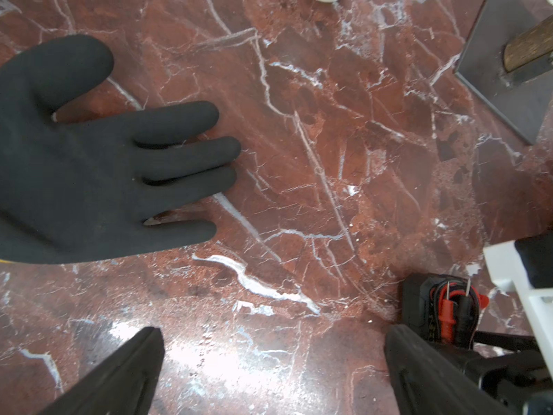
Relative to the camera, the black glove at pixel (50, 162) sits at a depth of 14.3 cm.
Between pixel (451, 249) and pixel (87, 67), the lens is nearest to pixel (87, 67).
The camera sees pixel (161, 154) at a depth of 16.9 cm.
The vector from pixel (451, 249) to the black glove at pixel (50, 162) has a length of 36.5 cm.
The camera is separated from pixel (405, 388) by 8.4 cm.
